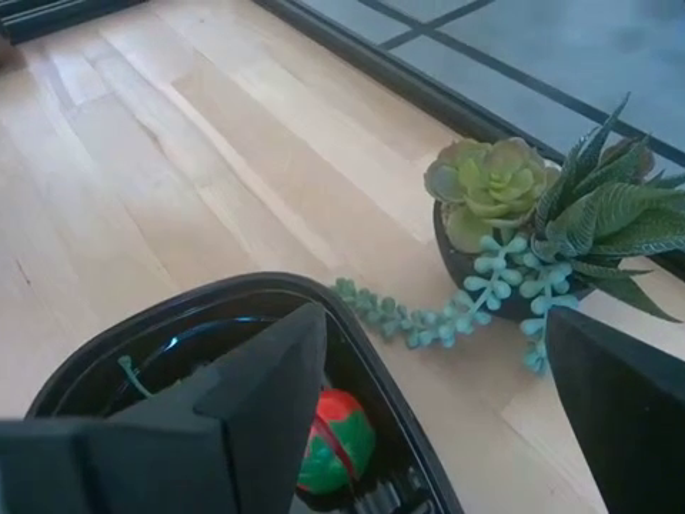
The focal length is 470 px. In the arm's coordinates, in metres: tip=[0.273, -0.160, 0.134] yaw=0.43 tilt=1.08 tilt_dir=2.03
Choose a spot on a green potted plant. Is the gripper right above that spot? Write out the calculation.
Green potted plant: at (543, 223)
Where the gripper would land: (437, 465)
Gap right in the picture: about 0.054 m
Gap up in the picture: about 0.095 m
Picture right, in the arm's axes = (cos(yaw), sin(yaw)) = (cos(0.43), sin(0.43)) = (0.909, 0.417)
Picture up, in the arm's axes = (-sin(yaw), cos(yaw)) = (-0.417, 0.909)
Move = gap right * picture right + gap up * picture up = 0.054 * (0.909, 0.417) + 0.095 * (-0.417, 0.909) = (0.009, 0.109) m
Target = tip + move = (0.273, -0.160) + (0.009, 0.109) = (0.282, -0.051) m
Distance to move = sqrt(0.009^2 + 0.109^2) = 0.109 m
Lined up (within 0.02 m)? 0.109 >= 0.02, so no
